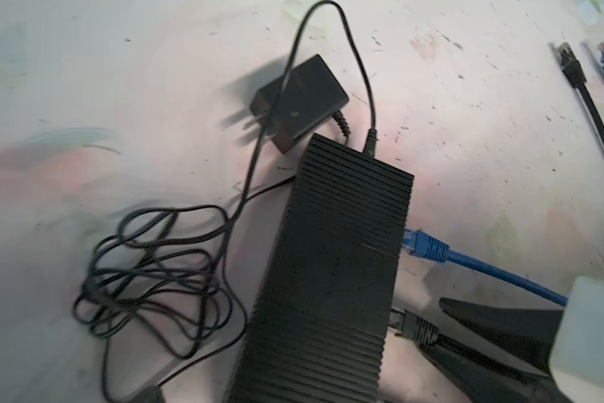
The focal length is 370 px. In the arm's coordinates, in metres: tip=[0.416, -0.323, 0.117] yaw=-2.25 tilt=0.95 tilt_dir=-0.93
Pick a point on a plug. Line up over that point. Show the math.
Plug: pixel (312, 99)
Going straight down, the gripper lands at: (282, 391)
Offset right in the image ≈ 0.008 m
Offset up in the image ≈ 0.146 m
Image right, in the arm's axes = (cos(yaw), sin(yaw)) = (cos(-2.25), sin(-2.25)) = (-0.628, -0.778)
Image up, in the arm's axes = (-sin(yaw), cos(yaw)) = (0.778, -0.628)
Move = offset right · image right + offset up · image up = 0.008 · (-0.628, -0.778) + 0.146 · (0.778, -0.628) = (0.109, -0.098) m
Target = tip + move = (0.416, -0.323) + (0.109, -0.098) = (0.525, -0.421) m
Length of the move = √(0.109² + (-0.098)²) = 0.147 m
Lined up to begin with (within 0.02 m)? 0.147 ≥ 0.02, so no
